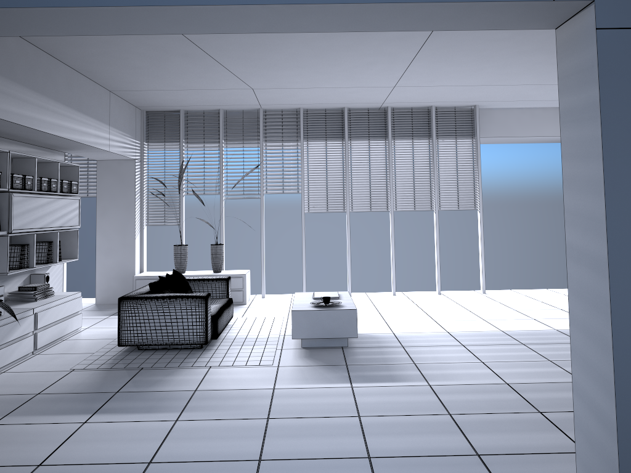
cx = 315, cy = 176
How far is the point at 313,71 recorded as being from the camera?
6.57 metres

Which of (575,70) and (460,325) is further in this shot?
(460,325)

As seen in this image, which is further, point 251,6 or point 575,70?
point 575,70

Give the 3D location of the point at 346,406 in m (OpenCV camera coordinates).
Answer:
(0.22, 1.61, 3.78)

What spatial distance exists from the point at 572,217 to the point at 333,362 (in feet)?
9.86

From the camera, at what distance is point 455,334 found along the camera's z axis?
19.3 ft

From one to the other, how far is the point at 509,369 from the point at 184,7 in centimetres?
394

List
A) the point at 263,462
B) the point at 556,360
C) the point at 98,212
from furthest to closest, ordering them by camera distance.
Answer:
1. the point at 98,212
2. the point at 556,360
3. the point at 263,462

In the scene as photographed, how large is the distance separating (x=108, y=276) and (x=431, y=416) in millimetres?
6211

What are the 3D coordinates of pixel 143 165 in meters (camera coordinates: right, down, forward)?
(-2.77, -0.17, 8.75)

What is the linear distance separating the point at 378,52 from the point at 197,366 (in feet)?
11.9

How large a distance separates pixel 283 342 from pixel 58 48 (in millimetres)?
3794

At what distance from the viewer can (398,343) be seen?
556 centimetres

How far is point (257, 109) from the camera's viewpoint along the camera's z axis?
29.4 ft

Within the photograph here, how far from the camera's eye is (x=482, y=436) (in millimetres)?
3242

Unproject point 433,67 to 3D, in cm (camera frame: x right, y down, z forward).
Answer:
(141, -130, 649)

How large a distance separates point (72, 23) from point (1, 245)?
12.8 feet

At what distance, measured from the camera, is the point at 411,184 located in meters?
8.92

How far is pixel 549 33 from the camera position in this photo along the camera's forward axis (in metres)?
5.30

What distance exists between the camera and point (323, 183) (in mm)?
8896

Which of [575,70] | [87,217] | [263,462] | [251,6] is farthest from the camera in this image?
[87,217]

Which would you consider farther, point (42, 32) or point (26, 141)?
point (26, 141)

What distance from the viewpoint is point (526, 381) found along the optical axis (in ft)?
14.0
